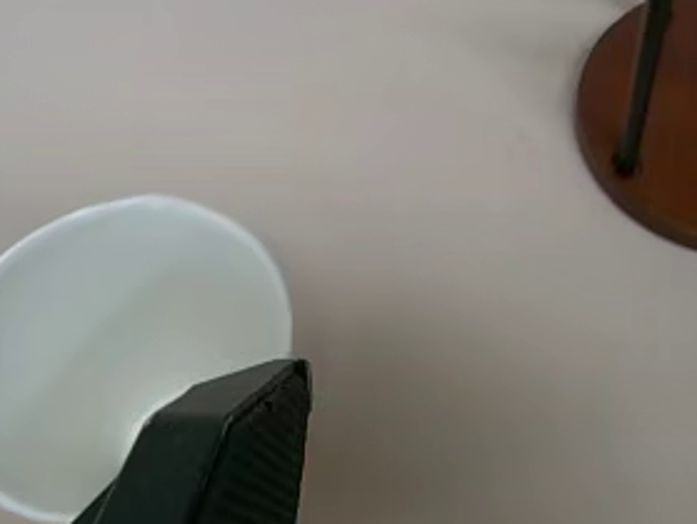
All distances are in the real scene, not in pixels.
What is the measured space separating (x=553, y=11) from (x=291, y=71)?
94mm

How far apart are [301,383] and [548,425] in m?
0.191

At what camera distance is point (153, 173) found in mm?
338

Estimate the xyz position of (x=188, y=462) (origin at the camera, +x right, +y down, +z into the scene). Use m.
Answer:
(-0.012, 0.015, 0.074)

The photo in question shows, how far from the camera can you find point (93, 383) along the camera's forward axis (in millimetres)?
257

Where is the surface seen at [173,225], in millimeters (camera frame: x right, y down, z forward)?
(-41, -8, 240)

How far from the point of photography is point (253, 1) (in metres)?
0.363

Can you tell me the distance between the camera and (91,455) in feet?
0.811

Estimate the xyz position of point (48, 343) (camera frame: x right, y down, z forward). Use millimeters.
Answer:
(-73, 20, 249)

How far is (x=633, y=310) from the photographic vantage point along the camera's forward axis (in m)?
0.293

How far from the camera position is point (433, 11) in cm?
35.1

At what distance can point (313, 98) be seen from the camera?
0.341m

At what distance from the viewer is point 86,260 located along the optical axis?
24.5 cm

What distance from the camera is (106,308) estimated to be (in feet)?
0.830
